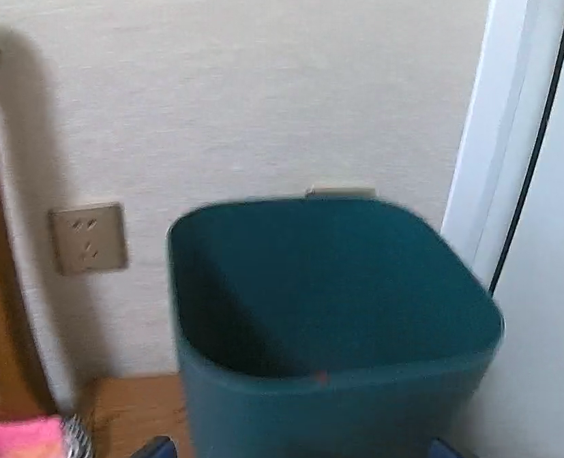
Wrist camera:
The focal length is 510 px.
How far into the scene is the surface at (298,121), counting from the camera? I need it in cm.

55.8 cm or so.

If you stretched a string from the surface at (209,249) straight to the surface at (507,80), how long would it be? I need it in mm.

Estimated: 380 mm.

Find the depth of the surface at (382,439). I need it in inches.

About 12.5 in.

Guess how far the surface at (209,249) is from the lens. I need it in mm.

About 459 mm from the camera.

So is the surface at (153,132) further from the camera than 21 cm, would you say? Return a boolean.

True

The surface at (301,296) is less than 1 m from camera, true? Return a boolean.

True

